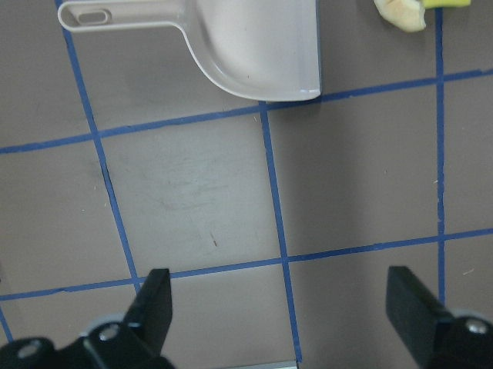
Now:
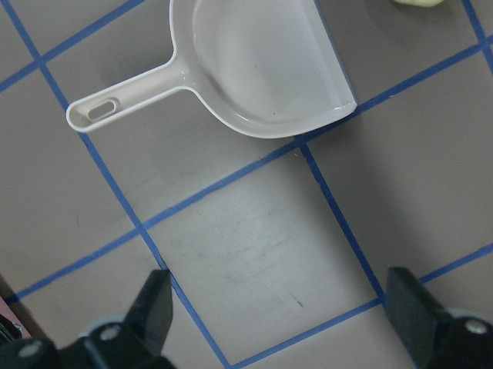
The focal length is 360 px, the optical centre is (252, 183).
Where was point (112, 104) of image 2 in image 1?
[104, 15]
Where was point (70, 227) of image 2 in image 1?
[28, 111]
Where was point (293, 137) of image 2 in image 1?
[257, 102]
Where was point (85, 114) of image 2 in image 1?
[76, 16]
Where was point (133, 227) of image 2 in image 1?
[89, 132]
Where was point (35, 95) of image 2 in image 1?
out of view
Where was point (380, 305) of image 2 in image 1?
[280, 264]
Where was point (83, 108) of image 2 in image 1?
[76, 9]
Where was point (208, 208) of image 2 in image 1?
[163, 138]
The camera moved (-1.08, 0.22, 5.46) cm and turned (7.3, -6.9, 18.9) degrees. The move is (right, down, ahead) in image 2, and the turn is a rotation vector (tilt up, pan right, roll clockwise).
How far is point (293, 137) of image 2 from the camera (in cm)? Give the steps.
Match in image 1: (257, 102)
Lens distortion: small
Corrected for the turn = (257, 102) rotated by (-7.3, 6.9, -18.9) degrees = (281, 144)
Disparity in x = 281 - 293 = -12 px
Pixels from centre = 281 - 252 = 29 px
Depth = (focal length × move right - pixels from centre × move ahead) / disparity = (360 × (-1.08) - 29 × 5.46) / (-12) = (-388.8 - 158.34) / (-12) = -547.14 / (-12) = 45.6 cm
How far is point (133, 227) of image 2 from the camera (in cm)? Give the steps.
Match in image 1: (89, 132)
Lens distortion: small
Corrected for the turn = (89, 132) rotated by (-7.3, 6.9, -18.9) degrees = (138, 225)
Disparity in x = 138 - 133 = 5 px, too small to triangulate
Estimated depth ≈ 47.7 cm
